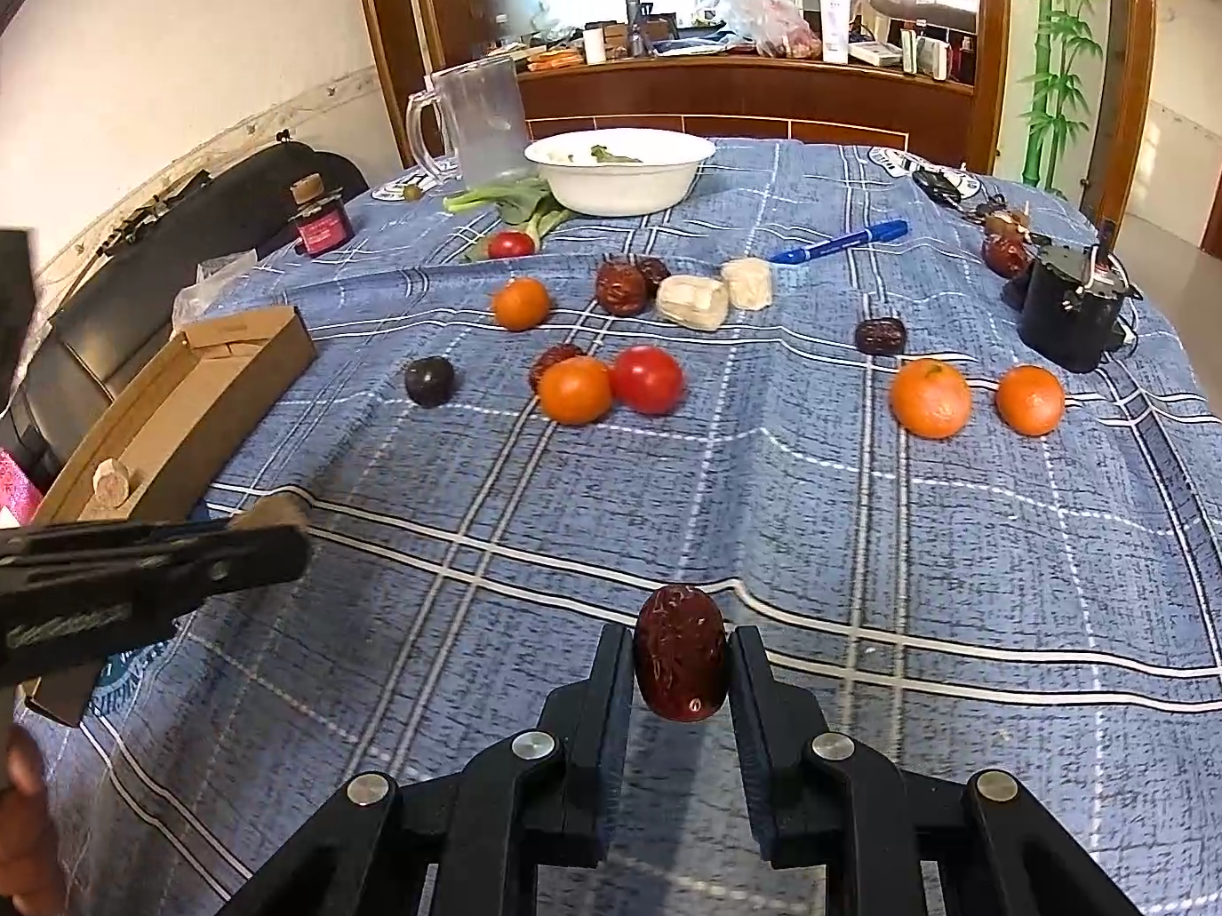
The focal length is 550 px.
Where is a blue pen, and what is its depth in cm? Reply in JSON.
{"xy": [836, 242], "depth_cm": 33.3}
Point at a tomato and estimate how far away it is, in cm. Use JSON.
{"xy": [649, 379], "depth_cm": 21.9}
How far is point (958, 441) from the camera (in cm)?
21.4
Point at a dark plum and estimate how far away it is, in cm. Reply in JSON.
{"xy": [429, 379], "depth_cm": 24.5}
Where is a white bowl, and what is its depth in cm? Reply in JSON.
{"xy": [620, 170], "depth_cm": 33.2}
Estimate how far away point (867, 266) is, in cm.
31.6
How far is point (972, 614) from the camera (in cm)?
16.2
